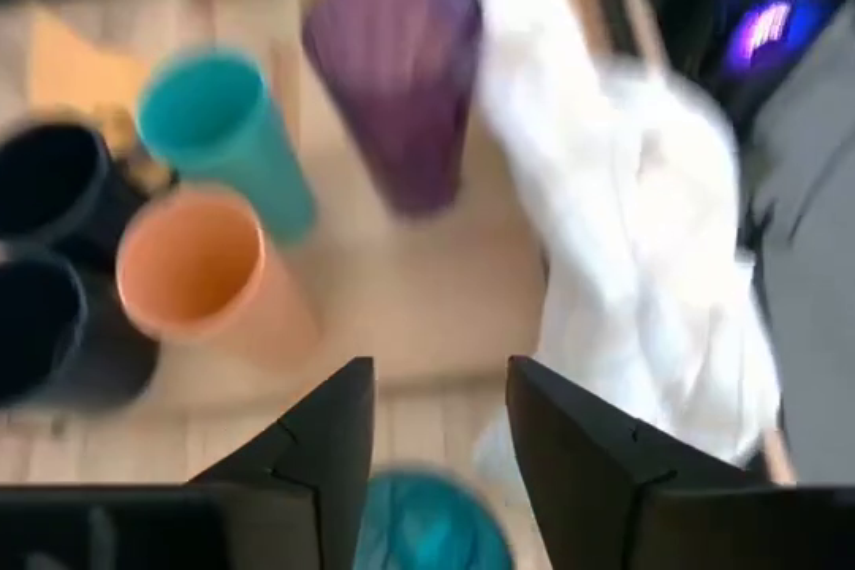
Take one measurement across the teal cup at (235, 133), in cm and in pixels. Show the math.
True size ≈ 11.7 cm
Edge pixels: (157, 74), (308, 188)
Apparent size = √((308 − 157)² + (188 − 74)²) = 189 px
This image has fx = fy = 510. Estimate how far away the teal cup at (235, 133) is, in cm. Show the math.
Distance from the camera = focal length × true size / apparent size = 510 × 11.7 / 189 = 31.6 cm
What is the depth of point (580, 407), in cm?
8.0
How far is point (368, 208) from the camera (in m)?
0.41
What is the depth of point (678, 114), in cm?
43.1
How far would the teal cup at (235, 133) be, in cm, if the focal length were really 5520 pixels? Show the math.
Distance from the camera = focal length × true size / apparent size = 5520 × 11.7 / 189 = 341.7 cm
